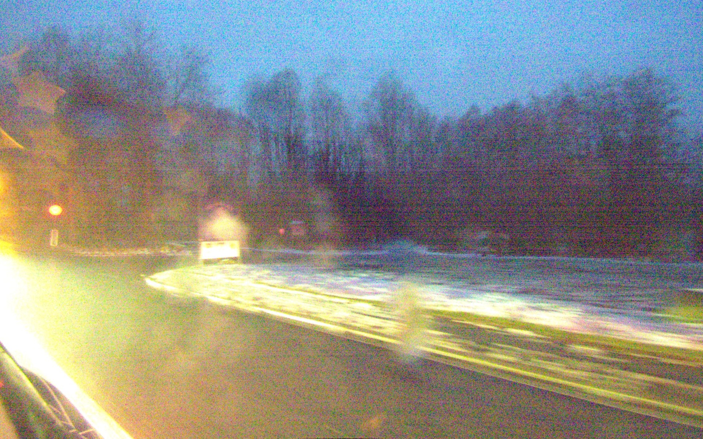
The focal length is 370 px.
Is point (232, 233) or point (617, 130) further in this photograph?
point (617, 130)

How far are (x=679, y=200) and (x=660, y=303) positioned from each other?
45.0m

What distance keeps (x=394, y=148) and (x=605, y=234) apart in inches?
1036

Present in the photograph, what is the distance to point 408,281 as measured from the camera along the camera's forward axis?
1137cm

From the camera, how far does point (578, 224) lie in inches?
1450

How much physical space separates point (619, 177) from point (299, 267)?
3914cm

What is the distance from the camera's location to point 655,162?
34403 millimetres

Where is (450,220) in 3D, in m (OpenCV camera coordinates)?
(13.91, 0.30, 48.84)

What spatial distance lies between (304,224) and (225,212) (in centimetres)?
1770

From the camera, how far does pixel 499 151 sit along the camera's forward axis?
4566 centimetres

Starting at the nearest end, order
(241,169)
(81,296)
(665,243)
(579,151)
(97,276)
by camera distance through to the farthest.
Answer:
(81,296) < (97,276) < (665,243) < (579,151) < (241,169)

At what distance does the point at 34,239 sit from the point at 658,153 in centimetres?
5845

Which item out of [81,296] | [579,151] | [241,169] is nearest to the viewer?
[81,296]

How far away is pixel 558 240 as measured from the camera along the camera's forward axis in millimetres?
53023

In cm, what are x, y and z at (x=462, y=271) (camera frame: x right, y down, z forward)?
(464, 208, 1450)

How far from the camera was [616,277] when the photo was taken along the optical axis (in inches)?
526

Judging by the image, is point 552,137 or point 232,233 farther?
point 552,137

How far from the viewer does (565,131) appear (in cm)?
3179

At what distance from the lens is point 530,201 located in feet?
149

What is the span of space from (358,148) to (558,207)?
26.1 meters

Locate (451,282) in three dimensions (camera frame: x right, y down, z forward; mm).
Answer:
(3183, 1882, 10996)

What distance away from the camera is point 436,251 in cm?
3651

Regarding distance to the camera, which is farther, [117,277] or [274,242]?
[274,242]
